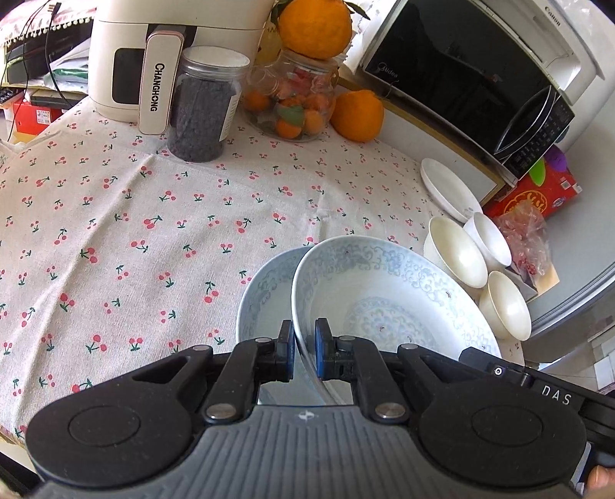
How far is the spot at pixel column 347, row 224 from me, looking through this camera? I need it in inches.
13.4
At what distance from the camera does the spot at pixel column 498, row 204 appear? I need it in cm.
74.0
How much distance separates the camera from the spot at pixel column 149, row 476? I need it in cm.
3.5
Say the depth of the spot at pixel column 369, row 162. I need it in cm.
46.1
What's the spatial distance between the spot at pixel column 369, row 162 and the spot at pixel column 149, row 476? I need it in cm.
49.4
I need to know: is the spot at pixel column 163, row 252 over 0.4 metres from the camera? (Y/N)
N
